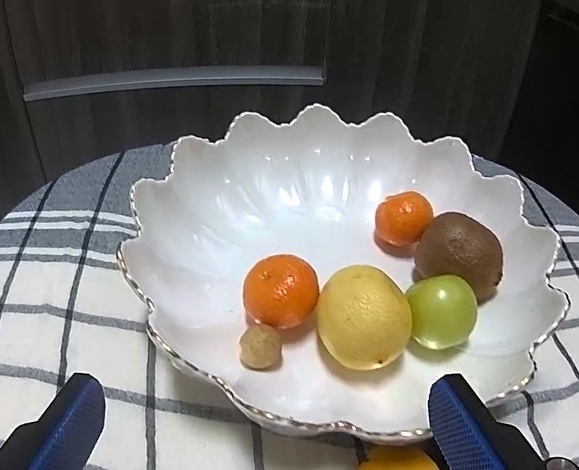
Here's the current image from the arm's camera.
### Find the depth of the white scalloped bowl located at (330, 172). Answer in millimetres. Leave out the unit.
373

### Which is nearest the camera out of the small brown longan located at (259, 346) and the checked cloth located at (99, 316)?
small brown longan

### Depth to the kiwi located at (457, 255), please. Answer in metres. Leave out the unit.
0.273

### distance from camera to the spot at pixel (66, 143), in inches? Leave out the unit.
32.1

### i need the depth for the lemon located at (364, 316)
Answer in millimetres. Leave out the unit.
226

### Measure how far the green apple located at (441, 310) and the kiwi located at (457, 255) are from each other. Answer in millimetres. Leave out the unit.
47

